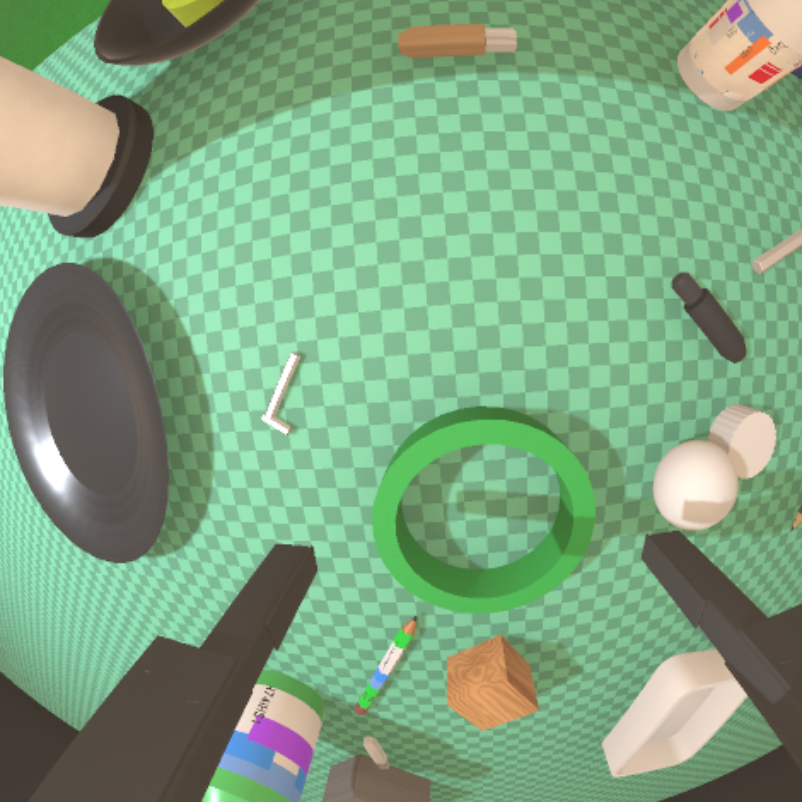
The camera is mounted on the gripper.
For the jaws to point directly at the roll of tape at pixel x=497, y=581, the camera frame direction is down.
Relative to where the jaws point in the wrist view, the plug at pixel x=710, y=318 is 8 cm up.
The pencil at pixel x=386, y=666 is located 14 cm from the end effector's fingertips.
In the left-right direction, the driver bit is displaced from the claw by 17 cm to the right.
Relative to where the gripper currently aims, the ball lies 9 cm to the right and 1 cm up.
The in-plane displacement between the gripper axis and the cap amounts to 13 cm to the right and 2 cm up.
The distance from the camera to the plug at pixel x=710, y=318 is 15 cm.
